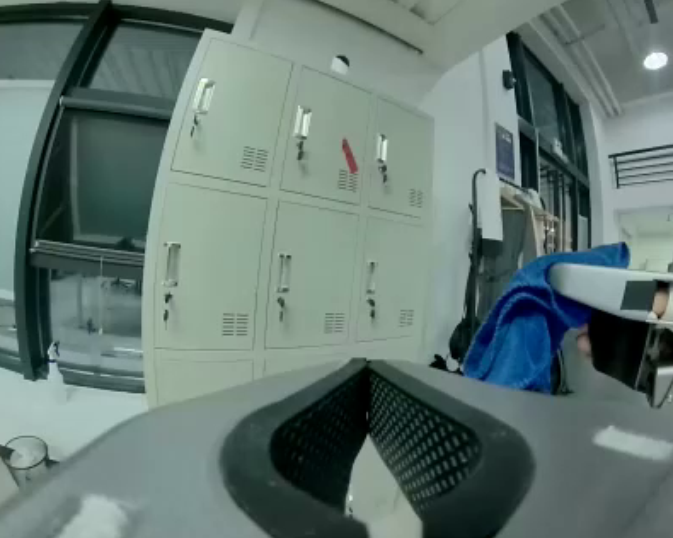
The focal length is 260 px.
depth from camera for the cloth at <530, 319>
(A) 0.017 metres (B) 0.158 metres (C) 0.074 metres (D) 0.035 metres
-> (B) 0.158 metres
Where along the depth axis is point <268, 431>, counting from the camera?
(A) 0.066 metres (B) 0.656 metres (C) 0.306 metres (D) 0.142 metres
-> (A) 0.066 metres
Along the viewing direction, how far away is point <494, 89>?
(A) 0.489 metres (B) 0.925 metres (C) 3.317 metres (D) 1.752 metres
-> (D) 1.752 metres
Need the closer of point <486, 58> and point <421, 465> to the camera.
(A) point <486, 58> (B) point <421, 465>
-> (B) point <421, 465>
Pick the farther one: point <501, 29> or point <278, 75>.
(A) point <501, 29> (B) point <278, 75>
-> (A) point <501, 29>
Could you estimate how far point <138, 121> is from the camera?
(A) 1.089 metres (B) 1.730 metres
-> (A) 1.089 metres
